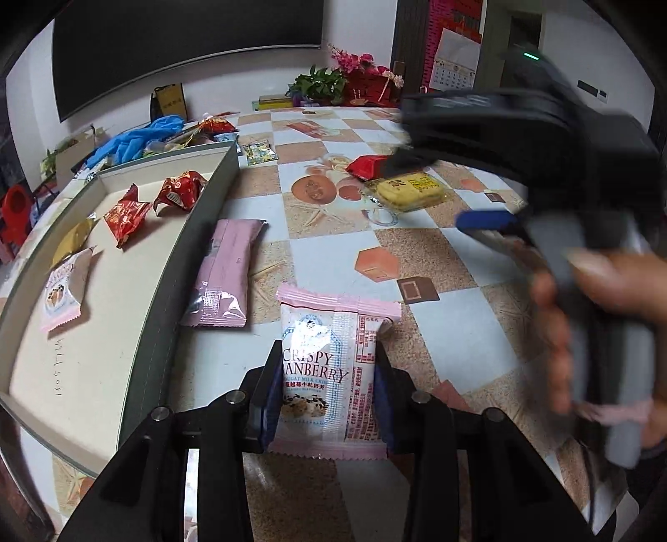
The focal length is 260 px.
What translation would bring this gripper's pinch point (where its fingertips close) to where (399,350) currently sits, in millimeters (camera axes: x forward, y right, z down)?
(1, 39, 0)

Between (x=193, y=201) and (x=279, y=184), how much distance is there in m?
0.083

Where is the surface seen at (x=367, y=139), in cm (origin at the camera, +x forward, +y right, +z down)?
(32.5, 5.7, -20.9)

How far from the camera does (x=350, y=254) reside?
174mm

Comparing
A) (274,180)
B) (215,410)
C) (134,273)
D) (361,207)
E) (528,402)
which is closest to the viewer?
(215,410)

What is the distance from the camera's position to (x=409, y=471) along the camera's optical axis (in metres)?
0.090

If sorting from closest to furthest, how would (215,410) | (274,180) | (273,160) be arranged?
(215,410) < (274,180) < (273,160)

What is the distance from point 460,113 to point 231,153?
0.202 metres

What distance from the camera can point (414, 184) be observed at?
214mm

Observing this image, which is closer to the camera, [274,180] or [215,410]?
[215,410]

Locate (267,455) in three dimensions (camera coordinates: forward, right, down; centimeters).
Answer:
(9.3, -2.7, 7.6)

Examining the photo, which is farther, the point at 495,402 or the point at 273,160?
the point at 273,160

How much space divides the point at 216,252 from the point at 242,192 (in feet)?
0.314

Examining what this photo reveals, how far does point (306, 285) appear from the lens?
0.155 metres

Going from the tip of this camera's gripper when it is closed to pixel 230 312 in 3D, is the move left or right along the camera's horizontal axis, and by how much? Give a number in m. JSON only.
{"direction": "left", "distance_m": 0.052}

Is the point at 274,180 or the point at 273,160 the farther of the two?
the point at 273,160

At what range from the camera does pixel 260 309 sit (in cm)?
14.2

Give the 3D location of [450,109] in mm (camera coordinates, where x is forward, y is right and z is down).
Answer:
(79, 51, -73)

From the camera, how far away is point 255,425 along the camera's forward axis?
6.8cm

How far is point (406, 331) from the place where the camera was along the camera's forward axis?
138 millimetres

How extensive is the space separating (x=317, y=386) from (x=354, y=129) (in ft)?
1.284

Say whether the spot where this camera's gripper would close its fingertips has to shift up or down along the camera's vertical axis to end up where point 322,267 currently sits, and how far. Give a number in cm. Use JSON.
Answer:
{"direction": "up", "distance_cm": 4.6}

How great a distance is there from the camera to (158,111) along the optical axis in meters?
0.909

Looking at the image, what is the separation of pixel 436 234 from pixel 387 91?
1447mm

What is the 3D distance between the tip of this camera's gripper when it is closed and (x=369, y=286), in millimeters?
50

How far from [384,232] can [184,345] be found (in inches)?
6.18

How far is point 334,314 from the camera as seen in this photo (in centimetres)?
10.7
